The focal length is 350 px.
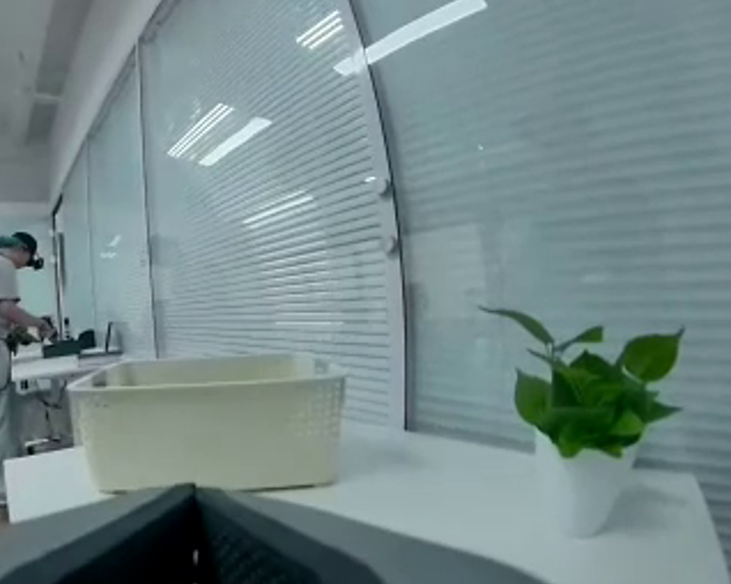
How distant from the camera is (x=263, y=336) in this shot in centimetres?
87.5

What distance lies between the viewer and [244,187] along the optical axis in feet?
2.924

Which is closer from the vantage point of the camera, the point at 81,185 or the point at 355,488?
the point at 355,488

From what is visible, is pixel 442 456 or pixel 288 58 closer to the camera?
pixel 442 456

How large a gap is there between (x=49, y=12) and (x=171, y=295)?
278.2 cm

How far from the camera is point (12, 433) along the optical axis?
105.2 centimetres

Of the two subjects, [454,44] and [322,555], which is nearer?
[322,555]

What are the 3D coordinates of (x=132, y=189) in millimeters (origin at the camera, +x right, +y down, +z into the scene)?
(-1052, -523, 1358)

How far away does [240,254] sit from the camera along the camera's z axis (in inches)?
35.99

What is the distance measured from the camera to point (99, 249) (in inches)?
67.55

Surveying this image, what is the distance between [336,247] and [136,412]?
20.39 inches

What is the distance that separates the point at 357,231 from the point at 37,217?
4.282m

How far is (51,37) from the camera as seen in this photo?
1827 mm

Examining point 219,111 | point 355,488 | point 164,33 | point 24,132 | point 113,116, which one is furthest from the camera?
point 24,132

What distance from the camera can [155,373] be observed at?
0.515 meters

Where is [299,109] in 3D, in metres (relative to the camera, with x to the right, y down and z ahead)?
(-0.125, -0.427, 0.772)

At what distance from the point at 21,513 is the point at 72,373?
134.4 cm

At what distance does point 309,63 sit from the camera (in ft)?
2.455

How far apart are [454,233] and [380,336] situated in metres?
0.226

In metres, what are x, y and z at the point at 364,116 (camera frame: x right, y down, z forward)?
(0.015, -0.344, 0.684)

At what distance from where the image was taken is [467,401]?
602mm

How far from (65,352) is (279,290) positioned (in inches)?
68.54

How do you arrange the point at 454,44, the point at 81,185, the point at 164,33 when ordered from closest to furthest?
the point at 454,44 < the point at 164,33 < the point at 81,185
